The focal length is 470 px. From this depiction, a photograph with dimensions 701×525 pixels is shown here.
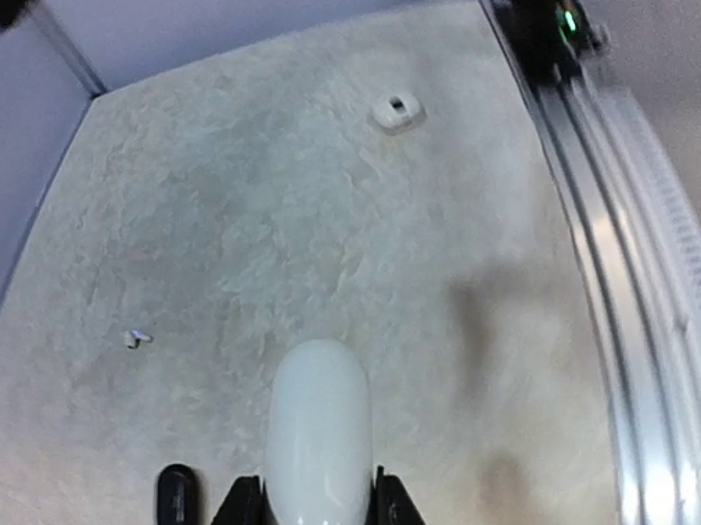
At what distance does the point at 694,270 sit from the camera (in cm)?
33.7

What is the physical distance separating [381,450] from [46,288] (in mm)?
471

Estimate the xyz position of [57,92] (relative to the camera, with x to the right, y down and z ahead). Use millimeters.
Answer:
(-537, -316, 715)

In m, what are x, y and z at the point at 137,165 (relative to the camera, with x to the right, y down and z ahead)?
(-0.295, -0.135, 0.602)

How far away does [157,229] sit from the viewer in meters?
0.521

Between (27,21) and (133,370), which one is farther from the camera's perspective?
(27,21)

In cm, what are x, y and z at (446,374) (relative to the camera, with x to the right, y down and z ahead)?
(7.5, 8.7, 35.5)

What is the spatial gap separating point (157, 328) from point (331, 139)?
28.2 centimetres

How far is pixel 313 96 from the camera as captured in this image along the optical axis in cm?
57.7

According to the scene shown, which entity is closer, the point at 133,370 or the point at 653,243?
the point at 653,243

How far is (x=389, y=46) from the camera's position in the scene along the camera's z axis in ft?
1.961

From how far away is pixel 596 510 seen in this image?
0.271 meters

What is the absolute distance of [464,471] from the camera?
312mm

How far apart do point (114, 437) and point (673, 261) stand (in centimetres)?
53.5

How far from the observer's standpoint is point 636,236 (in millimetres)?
369

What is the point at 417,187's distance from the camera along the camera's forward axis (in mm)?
457

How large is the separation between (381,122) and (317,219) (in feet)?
0.438

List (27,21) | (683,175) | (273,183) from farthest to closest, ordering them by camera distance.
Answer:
(27,21) → (273,183) → (683,175)

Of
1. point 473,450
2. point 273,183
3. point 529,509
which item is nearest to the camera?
point 529,509

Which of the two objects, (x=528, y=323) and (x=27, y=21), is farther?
(x=27, y=21)

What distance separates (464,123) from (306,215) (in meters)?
0.197

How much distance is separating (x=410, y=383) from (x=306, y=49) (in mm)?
509

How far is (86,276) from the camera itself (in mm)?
513
